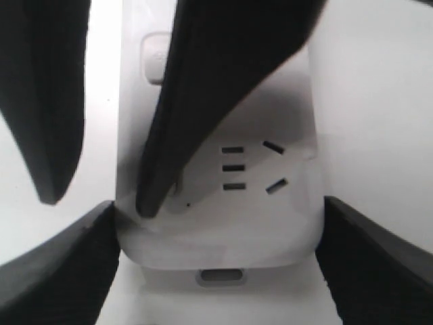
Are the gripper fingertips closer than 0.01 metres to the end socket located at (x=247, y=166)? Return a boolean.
false
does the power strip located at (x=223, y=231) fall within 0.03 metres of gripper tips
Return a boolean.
true
